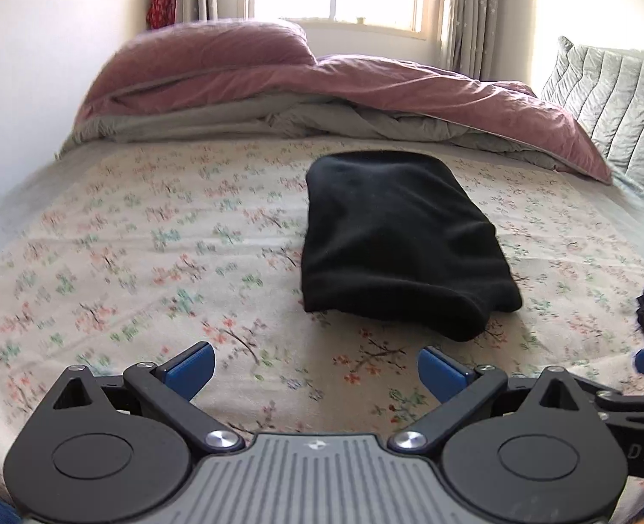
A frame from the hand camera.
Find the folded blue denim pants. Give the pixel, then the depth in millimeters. folded blue denim pants not found
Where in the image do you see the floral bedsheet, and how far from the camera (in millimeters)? (x=155, y=246), 334 millimeters
